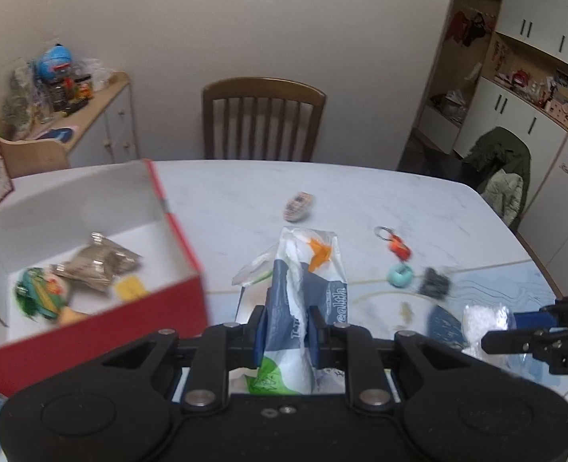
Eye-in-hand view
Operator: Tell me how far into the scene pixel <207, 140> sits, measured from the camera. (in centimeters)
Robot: 107.4
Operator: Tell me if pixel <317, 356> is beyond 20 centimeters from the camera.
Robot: No
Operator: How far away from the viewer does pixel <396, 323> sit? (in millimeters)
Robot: 358
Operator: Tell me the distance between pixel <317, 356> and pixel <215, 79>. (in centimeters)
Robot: 117.2
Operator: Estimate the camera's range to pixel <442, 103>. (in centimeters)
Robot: 254.5
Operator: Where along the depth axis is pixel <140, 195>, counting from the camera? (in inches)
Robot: 15.3
